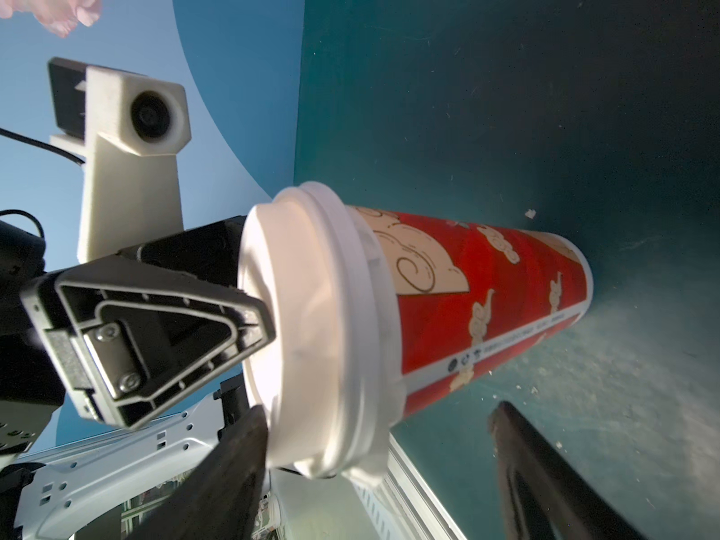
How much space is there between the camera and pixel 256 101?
580 mm

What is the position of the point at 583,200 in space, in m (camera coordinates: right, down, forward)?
(0.134, -0.039, 0.175)

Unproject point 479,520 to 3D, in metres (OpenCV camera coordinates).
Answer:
(0.098, 0.190, 0.250)

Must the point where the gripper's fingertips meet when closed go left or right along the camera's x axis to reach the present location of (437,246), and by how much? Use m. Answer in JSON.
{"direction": "right", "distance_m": 0.024}

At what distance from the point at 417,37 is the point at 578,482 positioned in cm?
34.0

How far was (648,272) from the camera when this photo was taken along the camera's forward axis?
0.151m

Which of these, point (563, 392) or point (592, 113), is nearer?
point (592, 113)

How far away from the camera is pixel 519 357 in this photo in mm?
214

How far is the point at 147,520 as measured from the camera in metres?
0.062

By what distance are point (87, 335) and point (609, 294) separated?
0.250 meters

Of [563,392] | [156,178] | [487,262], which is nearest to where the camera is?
[487,262]

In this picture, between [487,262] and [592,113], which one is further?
[592,113]

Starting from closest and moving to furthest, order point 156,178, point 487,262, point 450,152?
point 487,262 → point 156,178 → point 450,152

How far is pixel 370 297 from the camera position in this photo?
8.5cm

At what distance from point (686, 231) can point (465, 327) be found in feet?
0.425

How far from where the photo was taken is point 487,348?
4.59 inches

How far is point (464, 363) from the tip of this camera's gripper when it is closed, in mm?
39

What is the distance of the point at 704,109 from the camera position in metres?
0.131

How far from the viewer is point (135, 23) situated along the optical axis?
19.05 inches

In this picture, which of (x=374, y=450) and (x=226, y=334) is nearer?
(x=374, y=450)

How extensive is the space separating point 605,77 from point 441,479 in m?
0.315

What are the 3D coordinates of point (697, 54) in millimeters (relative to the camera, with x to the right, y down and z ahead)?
(159, -94, 131)

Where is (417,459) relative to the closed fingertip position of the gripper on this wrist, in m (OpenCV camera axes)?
(0.055, 0.133, 0.217)

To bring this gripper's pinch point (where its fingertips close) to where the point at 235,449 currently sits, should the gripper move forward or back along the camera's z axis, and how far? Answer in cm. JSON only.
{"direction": "back", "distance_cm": 1.7}

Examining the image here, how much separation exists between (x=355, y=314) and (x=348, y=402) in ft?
0.072

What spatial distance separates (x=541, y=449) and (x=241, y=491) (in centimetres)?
7.8

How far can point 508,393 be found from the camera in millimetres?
222
